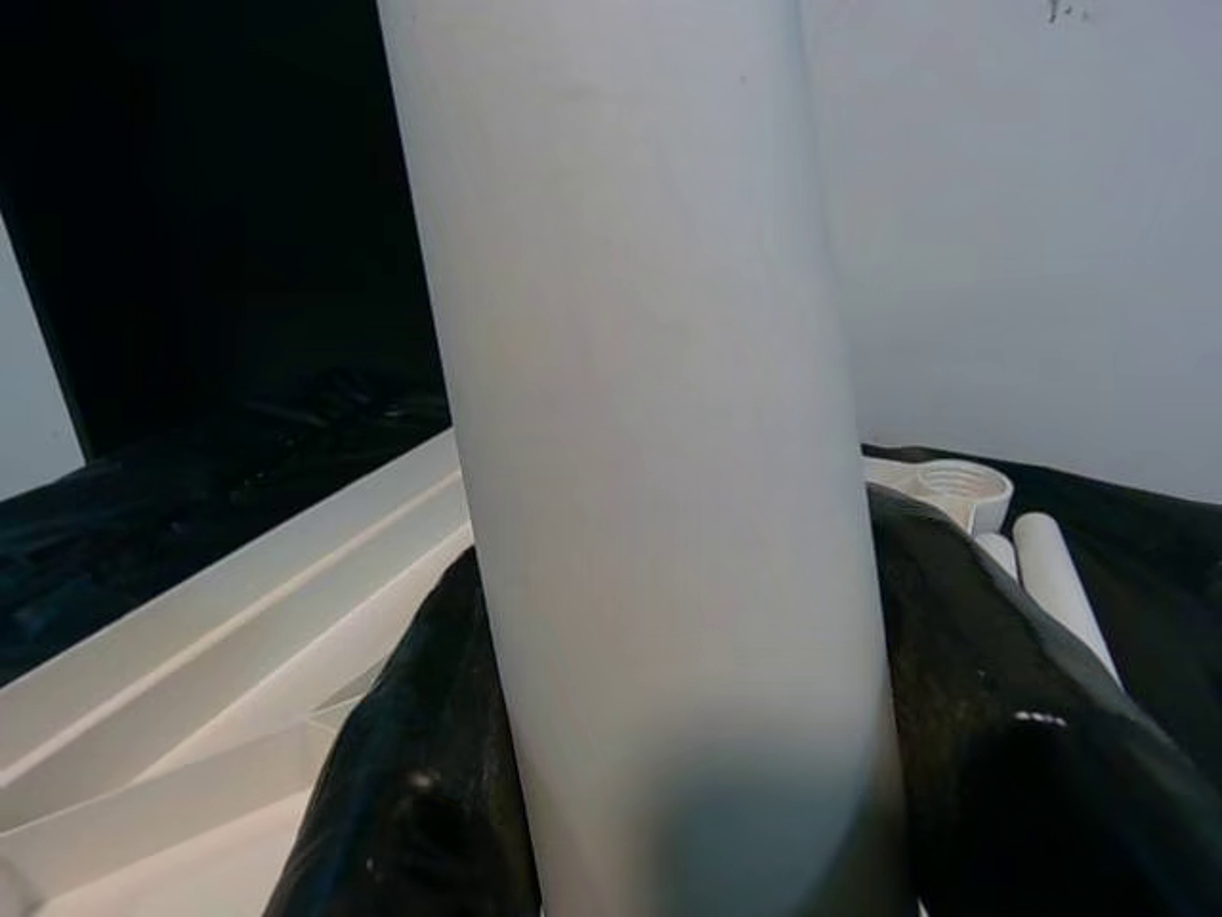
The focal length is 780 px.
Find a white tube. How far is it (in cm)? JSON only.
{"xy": [613, 151], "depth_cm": 5.7}
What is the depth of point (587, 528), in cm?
6.0
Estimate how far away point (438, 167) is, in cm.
6.3
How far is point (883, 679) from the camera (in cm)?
6.7
